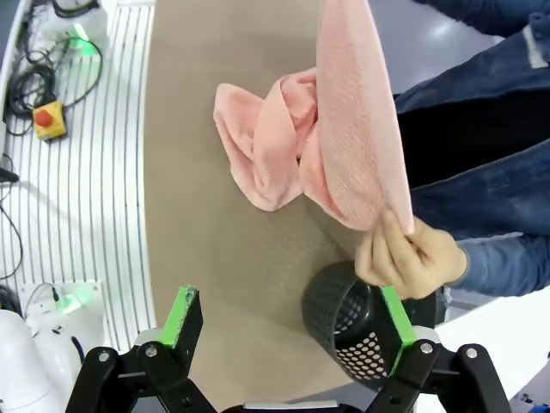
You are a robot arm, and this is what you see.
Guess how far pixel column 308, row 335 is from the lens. about 67 cm
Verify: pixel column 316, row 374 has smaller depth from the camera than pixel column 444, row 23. yes
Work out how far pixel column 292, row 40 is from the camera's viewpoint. about 70 cm
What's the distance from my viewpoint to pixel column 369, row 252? about 32 cm
